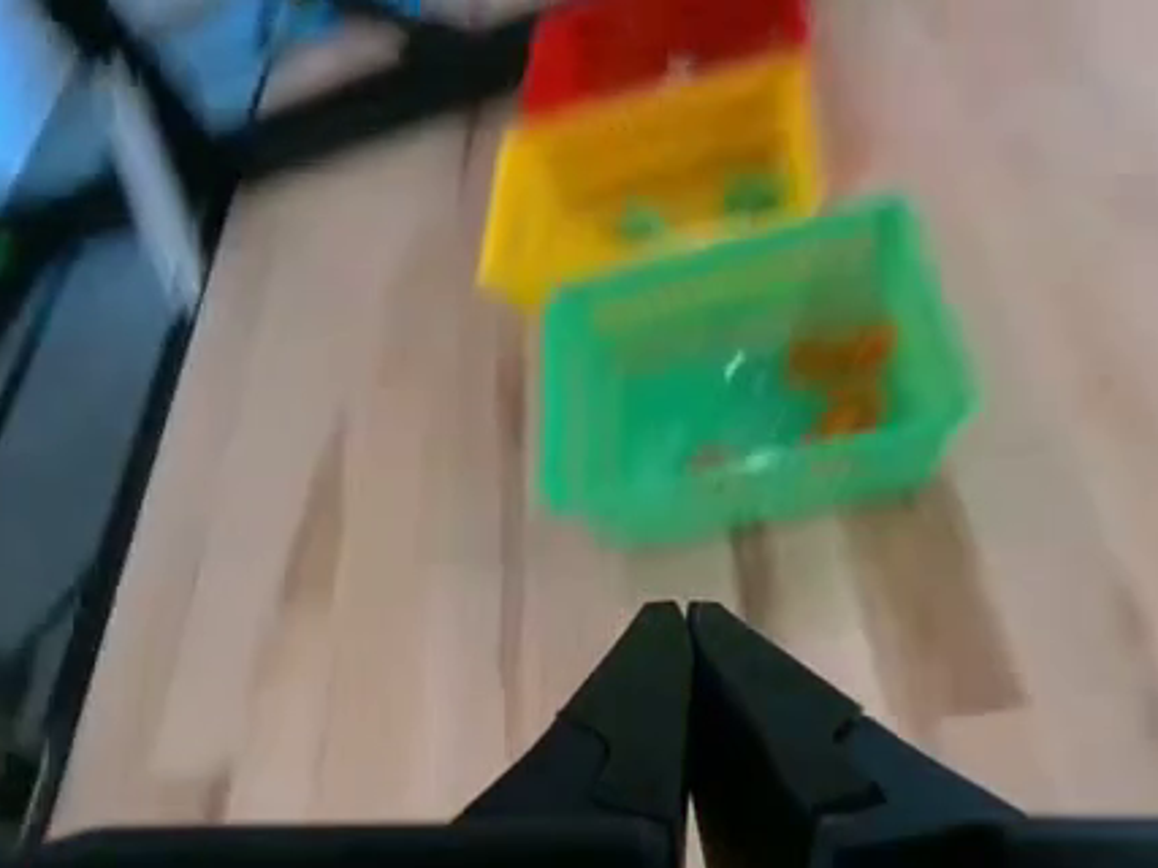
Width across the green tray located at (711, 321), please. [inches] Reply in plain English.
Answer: To fit around the green tray located at (711, 321), the fingers should spread 6.0 inches.
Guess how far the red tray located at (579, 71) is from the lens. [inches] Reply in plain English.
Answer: The red tray located at (579, 71) sits 20.0 inches from the camera.
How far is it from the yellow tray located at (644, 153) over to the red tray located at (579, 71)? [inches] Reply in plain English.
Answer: Measured point to point, the yellow tray located at (644, 153) and the red tray located at (579, 71) are 4.0 inches apart.
